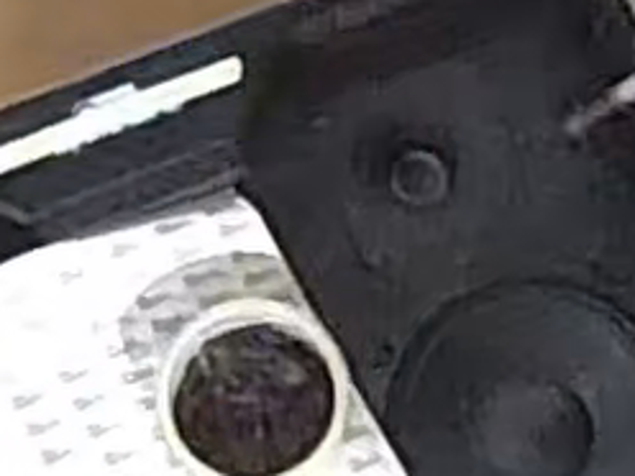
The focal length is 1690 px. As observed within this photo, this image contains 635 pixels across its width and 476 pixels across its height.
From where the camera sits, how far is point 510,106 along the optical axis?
0.848 meters

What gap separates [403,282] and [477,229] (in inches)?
1.90

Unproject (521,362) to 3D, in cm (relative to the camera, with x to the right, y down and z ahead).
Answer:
(10.0, 6.1, 82.7)

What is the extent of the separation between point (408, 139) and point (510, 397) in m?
0.138

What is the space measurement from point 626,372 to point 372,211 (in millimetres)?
147

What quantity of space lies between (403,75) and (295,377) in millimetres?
163

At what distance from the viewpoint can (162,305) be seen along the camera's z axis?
81.0 cm

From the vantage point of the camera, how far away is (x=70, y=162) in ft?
2.670

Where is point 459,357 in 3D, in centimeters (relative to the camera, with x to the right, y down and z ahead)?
(6.9, 5.8, 82.5)

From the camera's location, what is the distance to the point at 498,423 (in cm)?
81.7

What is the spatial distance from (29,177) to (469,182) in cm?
21.7

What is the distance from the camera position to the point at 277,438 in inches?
30.48

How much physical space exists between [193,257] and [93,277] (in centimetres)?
4.8

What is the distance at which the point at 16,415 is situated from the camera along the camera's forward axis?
0.812 metres

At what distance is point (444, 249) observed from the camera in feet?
2.749

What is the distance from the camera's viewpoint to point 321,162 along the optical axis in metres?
0.834

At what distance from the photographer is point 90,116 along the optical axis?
81.3cm

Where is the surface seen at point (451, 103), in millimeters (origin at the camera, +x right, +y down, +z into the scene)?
(67, -67, 846)
